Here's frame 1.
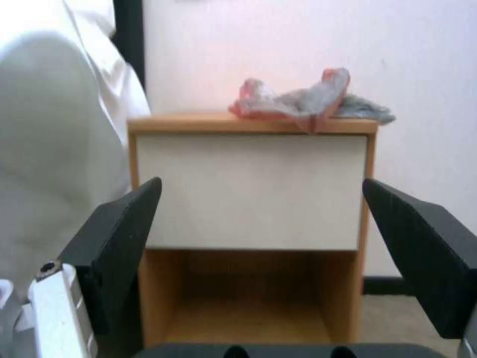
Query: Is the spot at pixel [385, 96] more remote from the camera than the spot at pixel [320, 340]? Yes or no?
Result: yes
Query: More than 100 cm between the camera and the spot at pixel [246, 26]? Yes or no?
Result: no
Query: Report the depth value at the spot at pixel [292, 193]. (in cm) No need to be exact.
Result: 39 cm
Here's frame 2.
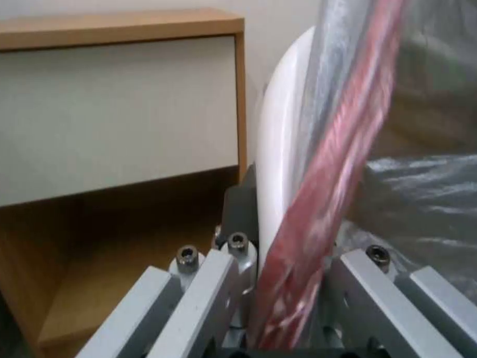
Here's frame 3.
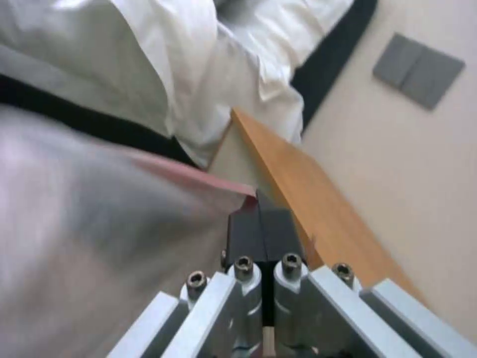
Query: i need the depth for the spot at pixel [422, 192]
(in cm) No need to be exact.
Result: 52 cm
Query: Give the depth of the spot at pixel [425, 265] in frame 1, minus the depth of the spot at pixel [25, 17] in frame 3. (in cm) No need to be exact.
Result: -26 cm
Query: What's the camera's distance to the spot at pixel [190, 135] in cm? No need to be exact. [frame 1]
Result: 38 cm
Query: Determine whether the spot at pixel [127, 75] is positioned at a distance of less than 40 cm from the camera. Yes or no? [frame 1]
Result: no
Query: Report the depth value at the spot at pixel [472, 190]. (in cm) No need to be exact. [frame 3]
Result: 46 cm
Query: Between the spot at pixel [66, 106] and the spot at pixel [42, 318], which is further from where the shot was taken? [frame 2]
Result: the spot at pixel [42, 318]
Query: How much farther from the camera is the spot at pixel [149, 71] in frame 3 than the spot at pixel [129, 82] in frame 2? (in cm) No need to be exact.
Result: 10 cm
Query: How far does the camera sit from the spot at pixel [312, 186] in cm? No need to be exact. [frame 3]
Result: 50 cm
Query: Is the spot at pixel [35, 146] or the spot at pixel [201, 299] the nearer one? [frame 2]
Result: the spot at pixel [201, 299]
